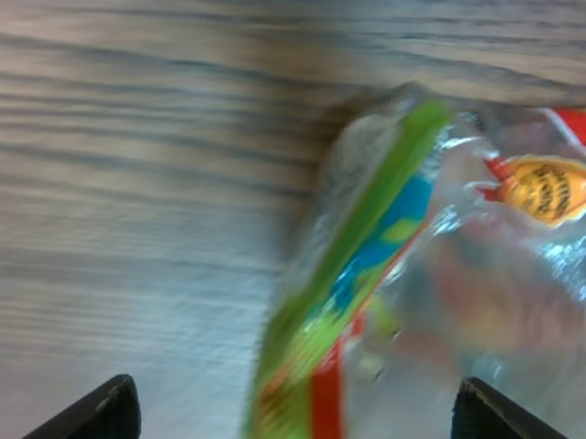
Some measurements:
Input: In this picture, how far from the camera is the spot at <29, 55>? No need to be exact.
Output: 132 millimetres
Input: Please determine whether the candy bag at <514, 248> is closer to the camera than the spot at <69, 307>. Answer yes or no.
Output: yes
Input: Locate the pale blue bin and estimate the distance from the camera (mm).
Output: The camera can't see the pale blue bin from here.
